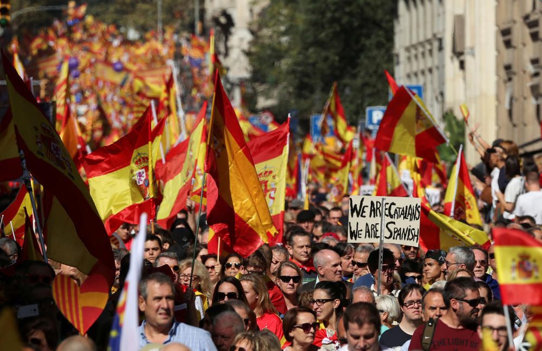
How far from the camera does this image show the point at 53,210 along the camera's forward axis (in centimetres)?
1831

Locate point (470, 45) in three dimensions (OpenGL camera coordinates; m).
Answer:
(5.54, 3.62, -65.75)

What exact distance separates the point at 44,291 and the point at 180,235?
11626 millimetres

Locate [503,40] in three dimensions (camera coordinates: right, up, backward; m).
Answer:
(5.78, 3.37, -59.00)

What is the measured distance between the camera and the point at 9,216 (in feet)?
81.0

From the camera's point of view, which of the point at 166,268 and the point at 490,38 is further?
the point at 490,38

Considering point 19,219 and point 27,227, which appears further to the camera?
point 19,219

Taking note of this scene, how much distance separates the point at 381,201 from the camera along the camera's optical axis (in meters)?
21.0

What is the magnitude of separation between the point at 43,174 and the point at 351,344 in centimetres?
514

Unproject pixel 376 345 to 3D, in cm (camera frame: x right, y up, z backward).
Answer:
(60, -97, -1355)

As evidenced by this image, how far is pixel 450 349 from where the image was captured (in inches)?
570

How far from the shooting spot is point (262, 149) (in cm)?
2727

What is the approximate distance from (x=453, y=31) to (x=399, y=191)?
35.5 meters

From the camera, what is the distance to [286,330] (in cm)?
1627

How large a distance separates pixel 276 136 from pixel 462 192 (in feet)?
9.63

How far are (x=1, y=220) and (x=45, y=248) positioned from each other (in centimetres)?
552

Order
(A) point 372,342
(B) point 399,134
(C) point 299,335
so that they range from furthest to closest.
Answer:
(B) point 399,134 → (C) point 299,335 → (A) point 372,342

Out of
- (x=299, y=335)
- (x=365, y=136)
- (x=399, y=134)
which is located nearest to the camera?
(x=299, y=335)

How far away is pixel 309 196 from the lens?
153ft

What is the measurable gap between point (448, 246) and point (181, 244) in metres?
5.07

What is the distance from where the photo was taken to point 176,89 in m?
44.3

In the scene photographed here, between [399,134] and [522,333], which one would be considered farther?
[399,134]

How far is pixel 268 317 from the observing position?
1778cm
